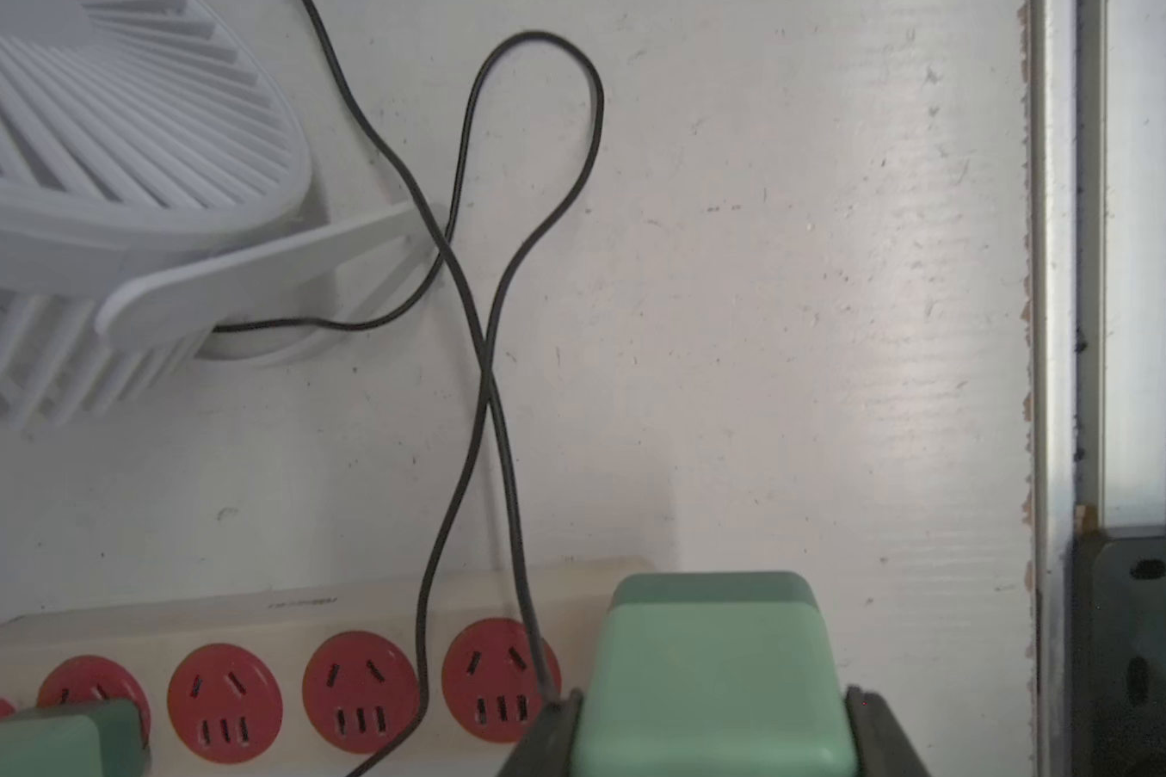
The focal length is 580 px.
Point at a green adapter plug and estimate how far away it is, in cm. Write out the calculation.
Pixel: (712, 740)
Endpoints: (579, 721), (848, 721)
Size in the image = 848 - 579 = 269 px
Real size ≈ 3.5 cm
Depth = focal length · real size / size in the image = 580 · 3.5 / 269 = 7.5 cm
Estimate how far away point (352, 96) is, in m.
0.188
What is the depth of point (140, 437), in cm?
20.7
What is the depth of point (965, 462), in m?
0.190
